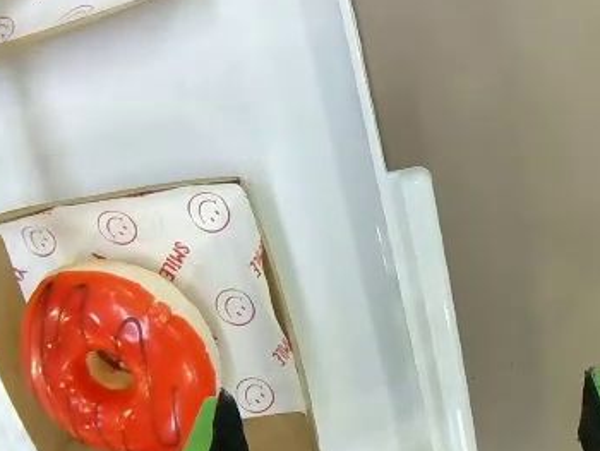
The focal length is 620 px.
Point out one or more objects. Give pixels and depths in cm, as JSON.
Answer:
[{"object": "red donut", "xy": [115, 357], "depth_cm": 25.6}, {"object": "white tray", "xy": [432, 314], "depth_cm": 22.9}]

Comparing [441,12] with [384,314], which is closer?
[441,12]

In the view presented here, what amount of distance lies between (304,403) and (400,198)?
108 millimetres

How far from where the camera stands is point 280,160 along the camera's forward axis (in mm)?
237

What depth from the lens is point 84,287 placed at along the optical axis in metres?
0.243

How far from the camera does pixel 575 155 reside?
22.6 cm

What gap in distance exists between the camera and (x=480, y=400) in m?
0.268

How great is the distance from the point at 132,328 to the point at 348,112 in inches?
4.73

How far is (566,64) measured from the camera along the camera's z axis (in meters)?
0.216

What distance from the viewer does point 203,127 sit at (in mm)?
239

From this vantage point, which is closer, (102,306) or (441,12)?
(441,12)

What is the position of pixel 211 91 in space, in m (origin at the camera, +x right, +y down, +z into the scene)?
(-0.034, -0.051, 0.234)

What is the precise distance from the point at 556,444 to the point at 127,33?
0.266 meters

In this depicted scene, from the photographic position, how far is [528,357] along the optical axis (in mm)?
257

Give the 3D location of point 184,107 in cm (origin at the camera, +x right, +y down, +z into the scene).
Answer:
(-4.6, -4.6, 23.8)

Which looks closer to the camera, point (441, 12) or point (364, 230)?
point (441, 12)

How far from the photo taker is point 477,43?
219 millimetres
